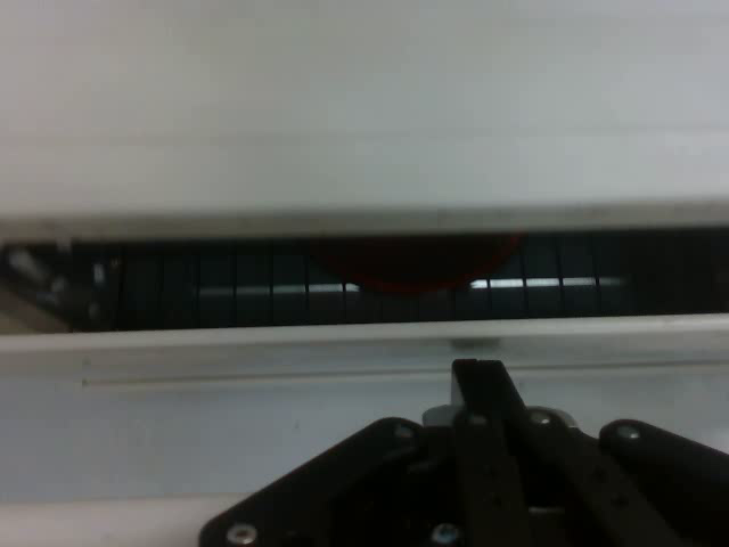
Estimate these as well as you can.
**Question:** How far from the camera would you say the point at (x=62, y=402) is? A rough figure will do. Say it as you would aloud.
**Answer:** Forty-six centimetres

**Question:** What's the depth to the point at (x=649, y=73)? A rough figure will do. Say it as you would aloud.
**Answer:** Nineteen centimetres

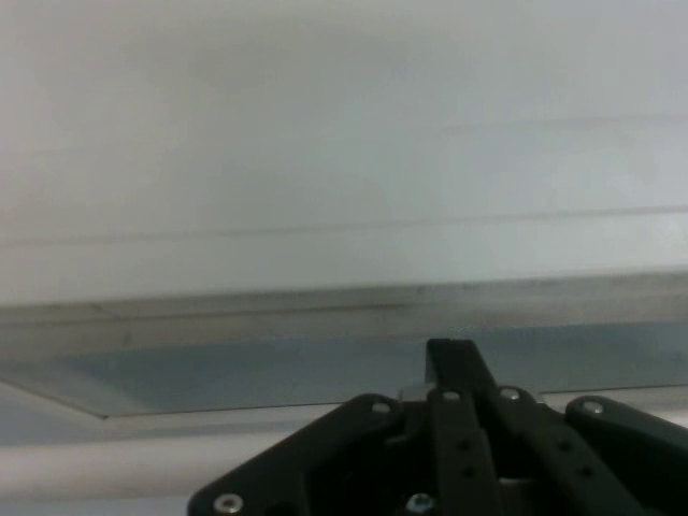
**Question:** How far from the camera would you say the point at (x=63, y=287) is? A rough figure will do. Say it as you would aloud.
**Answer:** Twenty-one centimetres

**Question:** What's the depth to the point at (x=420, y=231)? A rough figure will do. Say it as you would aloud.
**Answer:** Twenty-one centimetres

